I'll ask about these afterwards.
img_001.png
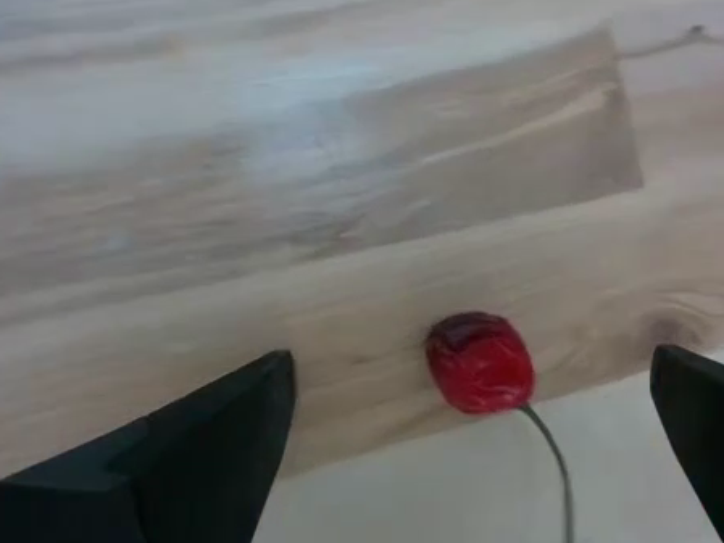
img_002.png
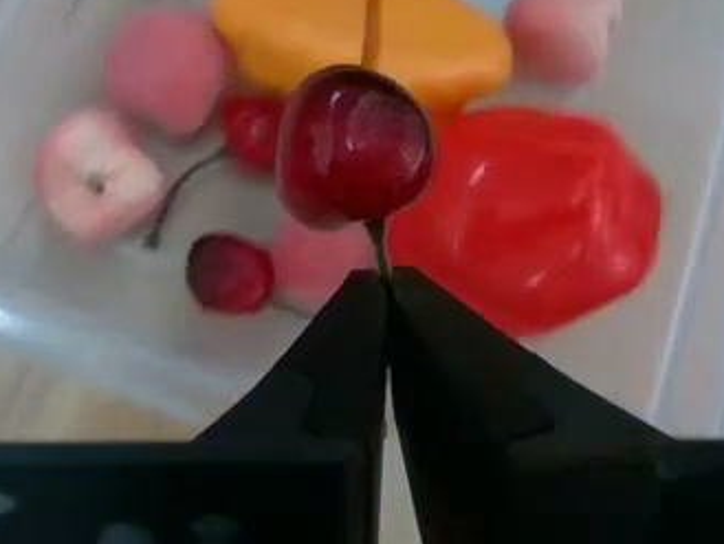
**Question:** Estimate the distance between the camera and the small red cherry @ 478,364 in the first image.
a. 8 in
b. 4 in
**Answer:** b

